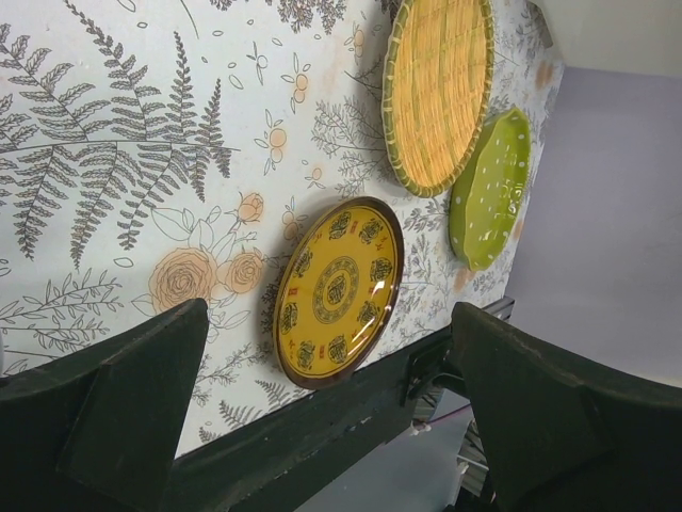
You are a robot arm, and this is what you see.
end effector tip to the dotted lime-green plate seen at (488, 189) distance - 41.9 cm
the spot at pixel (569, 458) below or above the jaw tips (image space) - below
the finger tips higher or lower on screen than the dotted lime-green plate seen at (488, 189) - lower
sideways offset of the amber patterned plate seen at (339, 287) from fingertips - right: 0.6 cm
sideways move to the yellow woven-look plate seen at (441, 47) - right: 8.8 cm
